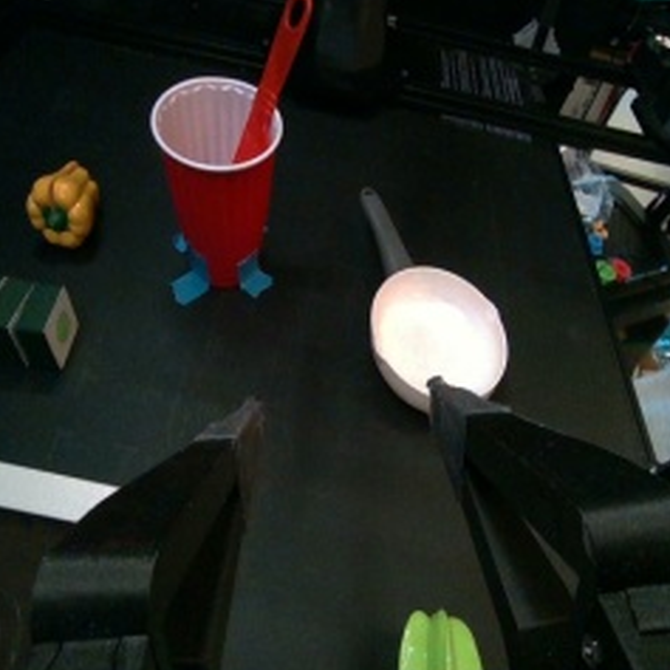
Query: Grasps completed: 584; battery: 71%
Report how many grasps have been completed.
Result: 584 grasps
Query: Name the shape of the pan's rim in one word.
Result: Round
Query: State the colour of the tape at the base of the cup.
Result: The tape is blue.
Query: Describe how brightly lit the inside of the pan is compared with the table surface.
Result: The inside of the pan is very bright, while the table around it is dark.
Query: Let me know the depth of the red cup at 219,176. Round it.
Result: That's 33 cm.
Query: Is point 391,108 nearer the camera than point 374,535, or is it the reverse?
Result: Point 374,535 sits closer.
